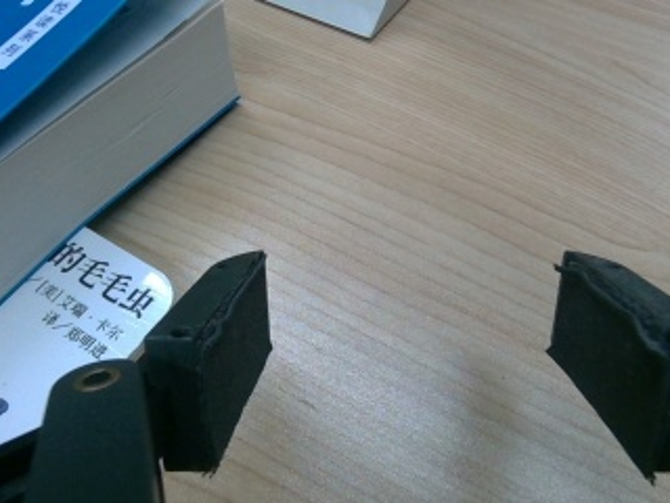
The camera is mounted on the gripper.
viewer distance to the thin white booklet at 59,346:
11.7 cm
viewer distance to the point at 359,466:
11.1 cm
viewer distance to the point at 24,137:
10.8 cm
viewer distance to the point at 80,231:
13.4 cm
